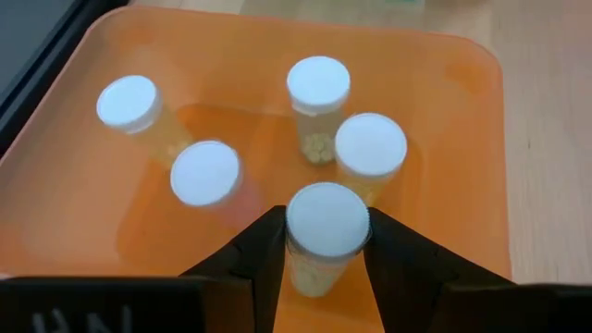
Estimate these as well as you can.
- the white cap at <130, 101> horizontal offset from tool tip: 8.0cm to the left
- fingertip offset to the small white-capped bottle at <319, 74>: 0.2cm to the left; 5.0cm up; 3.4cm forward
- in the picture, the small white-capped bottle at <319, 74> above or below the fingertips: above
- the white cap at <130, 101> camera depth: 12.4cm
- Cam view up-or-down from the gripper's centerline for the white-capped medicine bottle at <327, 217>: up
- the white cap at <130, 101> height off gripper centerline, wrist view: 4.0cm up
